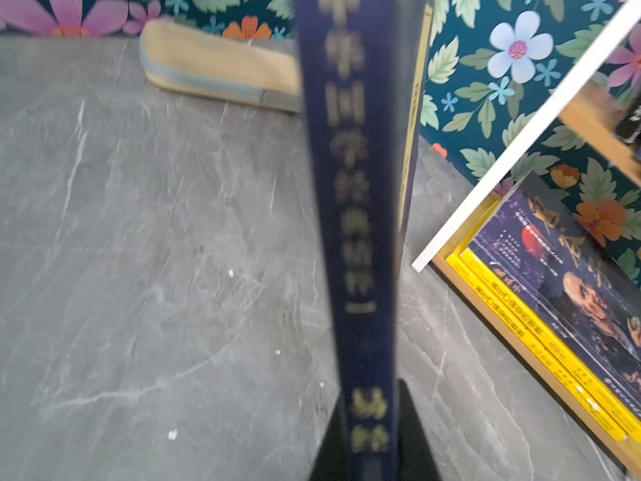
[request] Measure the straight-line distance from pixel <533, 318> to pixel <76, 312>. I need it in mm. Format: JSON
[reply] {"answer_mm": 347}
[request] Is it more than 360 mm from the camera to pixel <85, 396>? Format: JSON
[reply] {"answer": false}
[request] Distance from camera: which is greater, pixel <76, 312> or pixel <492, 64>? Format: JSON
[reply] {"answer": "pixel <492, 64>"}
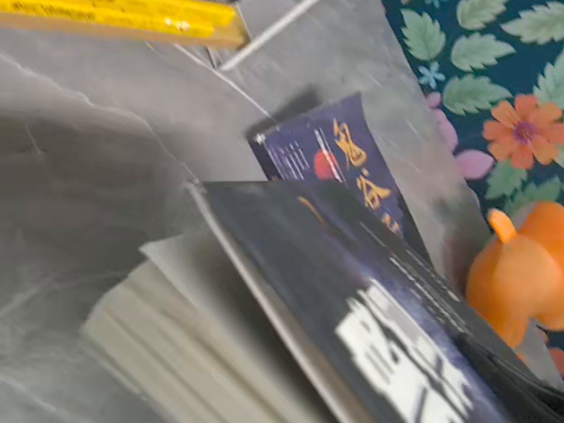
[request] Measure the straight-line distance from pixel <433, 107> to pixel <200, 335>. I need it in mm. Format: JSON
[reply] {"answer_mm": 797}
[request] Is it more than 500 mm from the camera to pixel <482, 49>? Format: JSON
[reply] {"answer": true}
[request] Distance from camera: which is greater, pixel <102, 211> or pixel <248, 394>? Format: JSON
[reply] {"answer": "pixel <102, 211>"}
